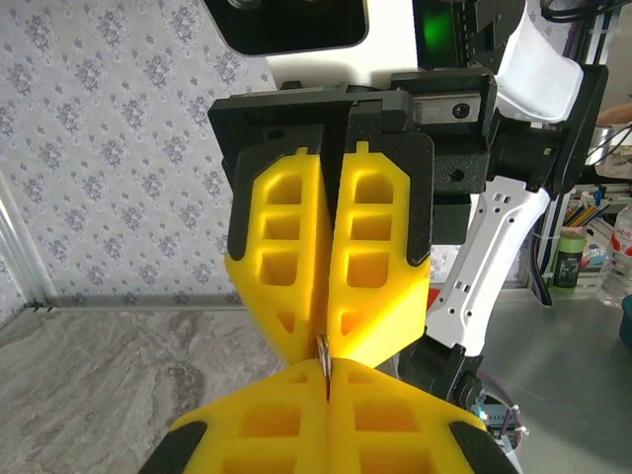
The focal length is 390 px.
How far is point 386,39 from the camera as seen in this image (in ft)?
0.40

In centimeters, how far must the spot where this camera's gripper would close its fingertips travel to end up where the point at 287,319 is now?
1.8

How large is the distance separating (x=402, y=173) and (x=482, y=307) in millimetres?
355

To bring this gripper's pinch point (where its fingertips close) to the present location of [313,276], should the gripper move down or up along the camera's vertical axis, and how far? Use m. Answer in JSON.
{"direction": "up", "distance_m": 0.025}

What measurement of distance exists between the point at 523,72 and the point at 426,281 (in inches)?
11.17

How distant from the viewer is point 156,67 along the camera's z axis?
62.0 cm

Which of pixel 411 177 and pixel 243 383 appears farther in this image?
pixel 243 383

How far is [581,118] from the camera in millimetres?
362

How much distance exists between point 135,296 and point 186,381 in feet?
1.09

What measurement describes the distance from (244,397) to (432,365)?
38.9 cm

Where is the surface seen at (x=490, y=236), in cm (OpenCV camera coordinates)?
(17.7, -0.1, 40.3)

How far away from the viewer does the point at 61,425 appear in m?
0.53

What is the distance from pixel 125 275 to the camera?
2.674 ft

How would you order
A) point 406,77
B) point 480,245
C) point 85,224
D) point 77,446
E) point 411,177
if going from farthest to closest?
point 85,224, point 77,446, point 480,245, point 406,77, point 411,177

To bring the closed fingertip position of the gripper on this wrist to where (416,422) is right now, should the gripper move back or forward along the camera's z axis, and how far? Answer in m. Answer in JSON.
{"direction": "back", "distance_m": 0.028}

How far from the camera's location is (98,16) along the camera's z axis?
589 mm

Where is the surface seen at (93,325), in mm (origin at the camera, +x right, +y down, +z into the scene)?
(-425, 164, 718)

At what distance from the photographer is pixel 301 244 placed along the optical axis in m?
0.10

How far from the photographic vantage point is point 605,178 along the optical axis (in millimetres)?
1226

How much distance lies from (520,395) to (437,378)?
0.691 feet

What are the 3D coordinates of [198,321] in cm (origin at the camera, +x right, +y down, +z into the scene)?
(-22.5, 15.5, 71.4)

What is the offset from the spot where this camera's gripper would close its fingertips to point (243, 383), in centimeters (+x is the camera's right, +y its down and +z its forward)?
(-11.8, 18.5, 48.9)

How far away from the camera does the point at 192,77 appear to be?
0.62 meters

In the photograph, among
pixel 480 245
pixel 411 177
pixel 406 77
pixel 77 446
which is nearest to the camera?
pixel 411 177

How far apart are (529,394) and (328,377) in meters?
0.58

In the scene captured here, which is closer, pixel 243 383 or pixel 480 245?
pixel 480 245

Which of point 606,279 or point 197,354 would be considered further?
point 606,279
